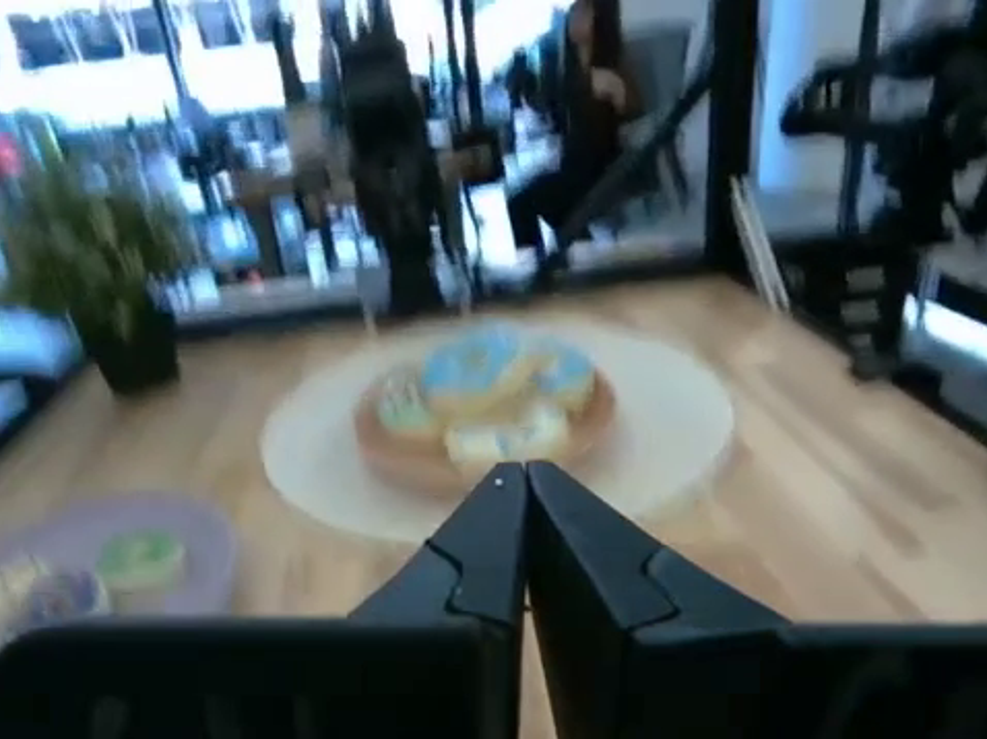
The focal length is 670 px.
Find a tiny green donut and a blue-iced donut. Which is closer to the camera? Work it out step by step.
Tiny green donut: at (143, 556), depth ≈ 38.3 cm
Blue-iced donut: at (473, 370), depth ≈ 44.7 cm
Comparison: 38.3 < 44.7
Closer: tiny green donut
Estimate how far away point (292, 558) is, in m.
0.391
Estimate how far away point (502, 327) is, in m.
0.673
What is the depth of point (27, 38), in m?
3.068
